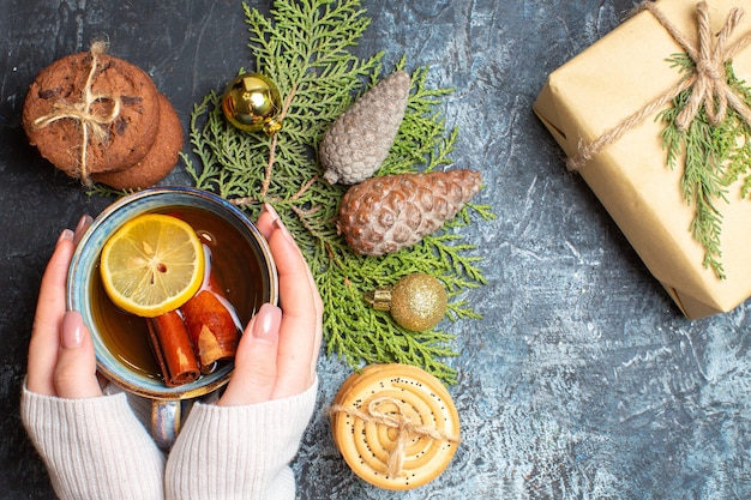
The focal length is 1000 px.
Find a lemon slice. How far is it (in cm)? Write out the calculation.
Position in the image: (152, 265)
Opposite edges: (109, 297), (194, 232)
Span in the image = √((194 - 109)² + (297 - 232)²) = 107 px
Actual span ≈ 5.5 cm
Distance from the camera = focal length × actual span / span in the image = 1000 × 5.5 / 107 = 51.4 cm
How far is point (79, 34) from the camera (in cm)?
58.1
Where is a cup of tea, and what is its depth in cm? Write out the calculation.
Position in the image: (133, 331)
Opposite edges: (124, 389), (215, 194)
Span in the image = √((215 - 124)² + (389 - 194)²) = 215 px
Actual span ≈ 11.0 cm
Distance from the camera = focal length × actual span / span in the image = 1000 × 11.0 / 215 = 51.2 cm
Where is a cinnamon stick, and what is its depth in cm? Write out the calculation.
Position in the image: (211, 327)
Opposite edges: (203, 289), (217, 362)
Span in the image = √((217 - 203)² + (362 - 289)²) = 74 px
Actual span ≈ 3.9 cm
Distance from the camera = focal length × actual span / span in the image = 1000 × 3.9 / 74 = 52.7 cm
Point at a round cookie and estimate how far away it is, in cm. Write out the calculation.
Position in the image: (68, 125)
Opposite edges: (23, 113), (158, 114)
Span in the image = √((158 - 23)² + (114 - 113)²) = 135 px
Actual span ≈ 6.9 cm
Distance from the camera = focal length × actual span / span in the image = 1000 × 6.9 / 135 = 51.1 cm
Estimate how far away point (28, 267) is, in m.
0.574
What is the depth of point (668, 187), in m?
0.546
